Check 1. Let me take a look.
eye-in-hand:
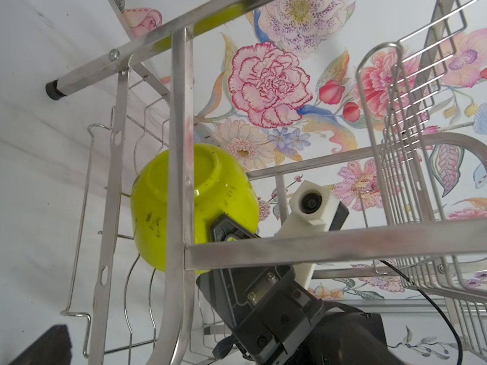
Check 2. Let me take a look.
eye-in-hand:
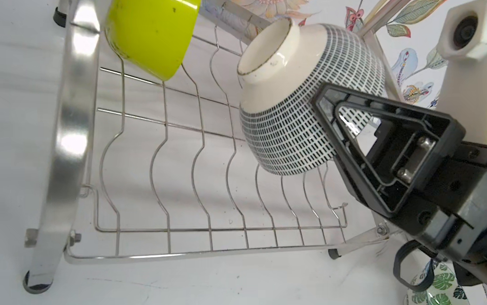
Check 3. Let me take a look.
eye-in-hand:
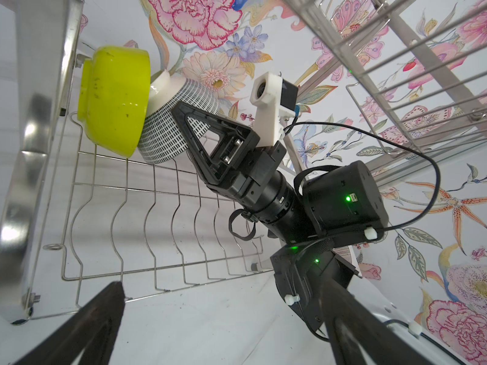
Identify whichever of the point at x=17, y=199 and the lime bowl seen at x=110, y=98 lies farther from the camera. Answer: The lime bowl seen at x=110, y=98
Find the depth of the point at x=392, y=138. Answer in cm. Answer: About 64.4 centimetres
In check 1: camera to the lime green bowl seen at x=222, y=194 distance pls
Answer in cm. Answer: About 20.5 centimetres
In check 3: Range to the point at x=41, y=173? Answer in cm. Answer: About 10.0 centimetres
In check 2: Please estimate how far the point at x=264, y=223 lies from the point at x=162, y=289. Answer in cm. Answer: About 13.1 centimetres
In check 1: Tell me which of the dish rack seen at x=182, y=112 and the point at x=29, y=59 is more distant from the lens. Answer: The point at x=29, y=59
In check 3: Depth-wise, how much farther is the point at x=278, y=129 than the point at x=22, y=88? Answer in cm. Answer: About 15.7 centimetres
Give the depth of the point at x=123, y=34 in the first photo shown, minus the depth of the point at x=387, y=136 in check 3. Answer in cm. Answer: -26.0 centimetres
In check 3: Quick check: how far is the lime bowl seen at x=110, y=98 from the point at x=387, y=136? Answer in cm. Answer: About 70.7 centimetres
